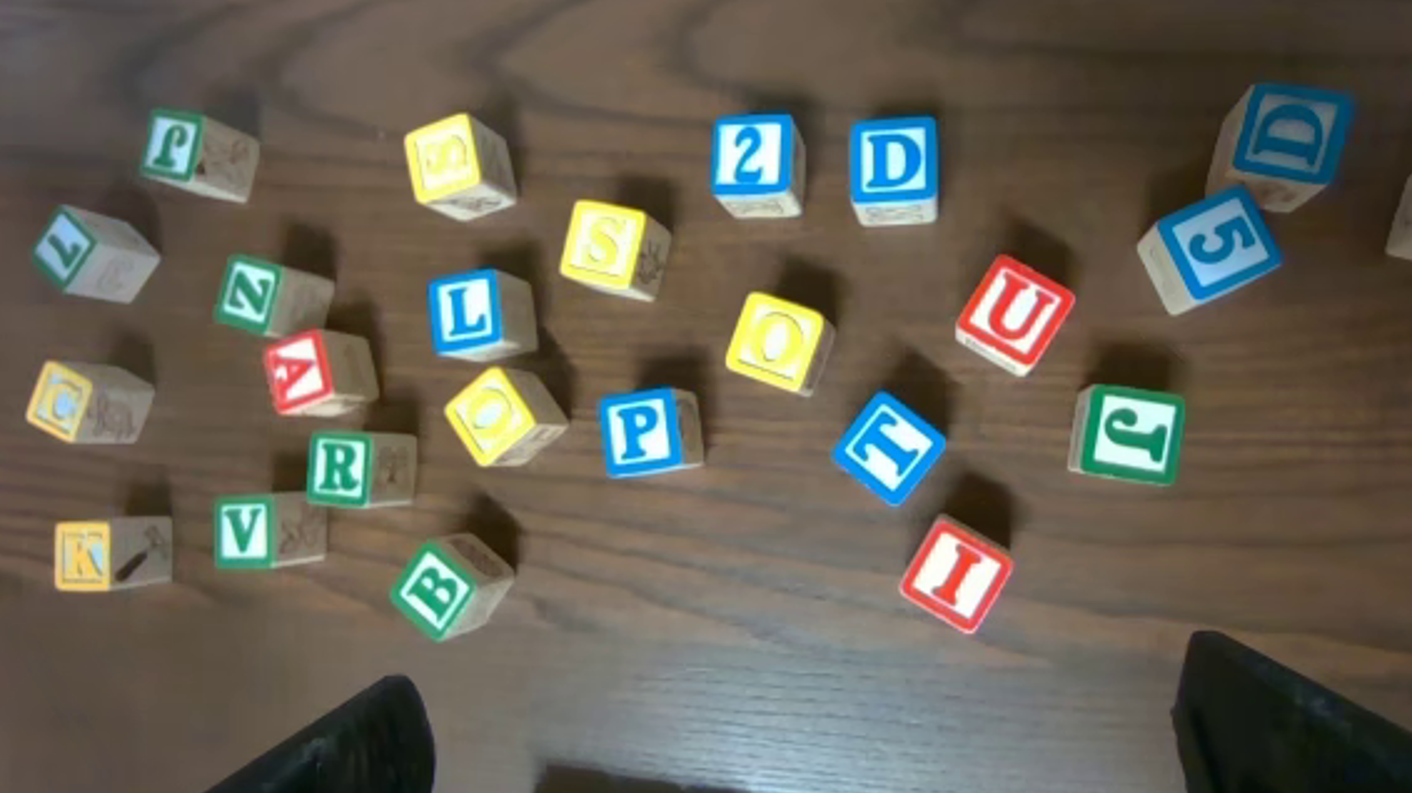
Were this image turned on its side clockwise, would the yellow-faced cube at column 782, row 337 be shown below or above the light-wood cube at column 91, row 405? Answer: Below
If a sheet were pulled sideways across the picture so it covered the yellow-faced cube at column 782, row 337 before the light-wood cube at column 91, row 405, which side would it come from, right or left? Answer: Right
